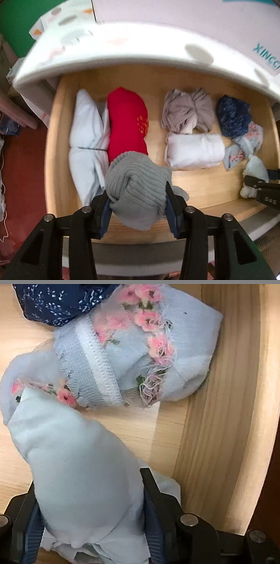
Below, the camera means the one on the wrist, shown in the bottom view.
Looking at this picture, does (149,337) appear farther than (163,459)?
No

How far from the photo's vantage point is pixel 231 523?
0.091m

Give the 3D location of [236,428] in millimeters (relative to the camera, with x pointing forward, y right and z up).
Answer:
(99, 43, -2)

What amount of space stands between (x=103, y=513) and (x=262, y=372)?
0.277ft

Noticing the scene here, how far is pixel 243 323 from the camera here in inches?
3.90

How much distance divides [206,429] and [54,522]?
3.47 inches

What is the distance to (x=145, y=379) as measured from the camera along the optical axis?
121mm

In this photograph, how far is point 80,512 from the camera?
87mm

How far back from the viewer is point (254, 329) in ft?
0.297

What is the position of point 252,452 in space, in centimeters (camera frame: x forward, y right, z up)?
(8.8, 4.5, -1.2)

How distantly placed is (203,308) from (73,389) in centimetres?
8.2

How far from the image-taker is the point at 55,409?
0.093 m

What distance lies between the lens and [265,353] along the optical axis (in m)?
0.085

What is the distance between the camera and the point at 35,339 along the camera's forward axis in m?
0.129

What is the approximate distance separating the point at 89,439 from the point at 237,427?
63 mm

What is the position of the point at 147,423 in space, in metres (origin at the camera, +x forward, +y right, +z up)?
(0.151, 0.005, 0.000)

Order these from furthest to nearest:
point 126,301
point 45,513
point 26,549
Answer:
1. point 126,301
2. point 45,513
3. point 26,549

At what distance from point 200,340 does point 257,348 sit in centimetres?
3.7

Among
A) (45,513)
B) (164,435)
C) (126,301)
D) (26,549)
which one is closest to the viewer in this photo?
(26,549)

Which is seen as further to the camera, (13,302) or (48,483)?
(13,302)

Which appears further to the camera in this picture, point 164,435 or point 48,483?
point 164,435

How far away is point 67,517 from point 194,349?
3.92 inches

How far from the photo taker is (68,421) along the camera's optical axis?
92 millimetres
